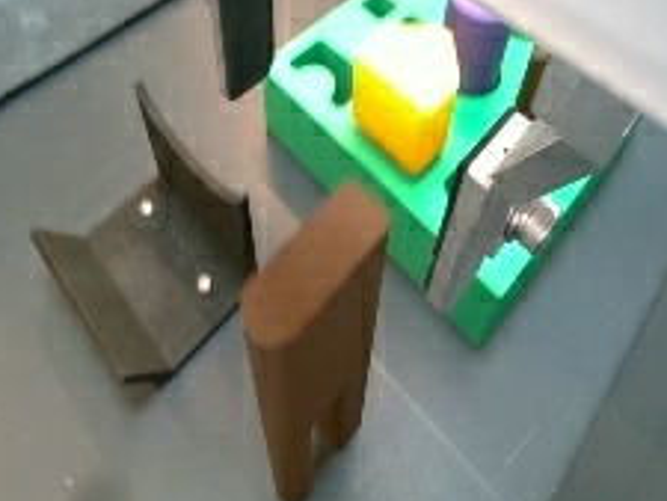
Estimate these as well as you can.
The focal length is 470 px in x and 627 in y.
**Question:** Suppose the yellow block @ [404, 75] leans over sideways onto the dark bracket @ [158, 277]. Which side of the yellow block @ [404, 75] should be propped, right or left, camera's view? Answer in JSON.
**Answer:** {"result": "left"}

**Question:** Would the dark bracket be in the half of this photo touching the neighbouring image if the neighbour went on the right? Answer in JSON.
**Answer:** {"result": "no"}

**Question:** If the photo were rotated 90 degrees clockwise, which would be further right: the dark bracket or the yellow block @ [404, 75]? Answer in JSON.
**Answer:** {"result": "the yellow block"}

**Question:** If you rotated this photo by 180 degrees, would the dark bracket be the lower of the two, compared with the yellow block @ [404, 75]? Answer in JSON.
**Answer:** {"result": "no"}

